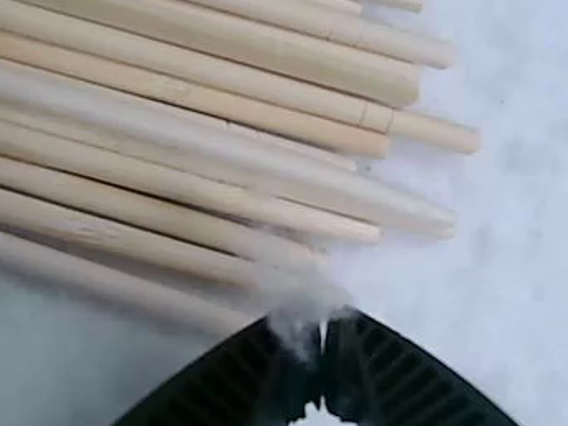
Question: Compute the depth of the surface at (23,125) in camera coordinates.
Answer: Roughly 14.4 cm.

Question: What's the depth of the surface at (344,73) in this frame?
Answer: Maybe 15.3 cm.

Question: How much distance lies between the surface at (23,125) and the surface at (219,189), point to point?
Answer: Somewhere around 3.8 cm.

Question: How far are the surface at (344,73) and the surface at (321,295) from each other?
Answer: My estimate is 4.6 cm.

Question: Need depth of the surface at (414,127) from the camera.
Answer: It's roughly 15.4 cm from the lens.

